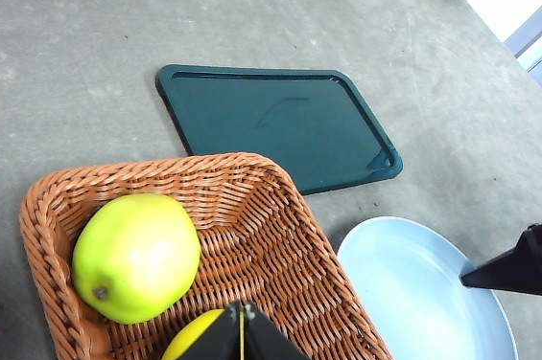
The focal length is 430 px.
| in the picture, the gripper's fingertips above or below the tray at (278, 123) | below |
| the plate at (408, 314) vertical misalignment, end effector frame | down: 5.9 in |
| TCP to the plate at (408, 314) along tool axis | 9.6 in |
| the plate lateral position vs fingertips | right: 6.2 in |
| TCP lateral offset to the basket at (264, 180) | right: 0.7 in |
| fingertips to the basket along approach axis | 8.8 in |
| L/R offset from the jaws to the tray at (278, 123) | right: 1.5 in |
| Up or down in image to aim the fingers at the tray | up |
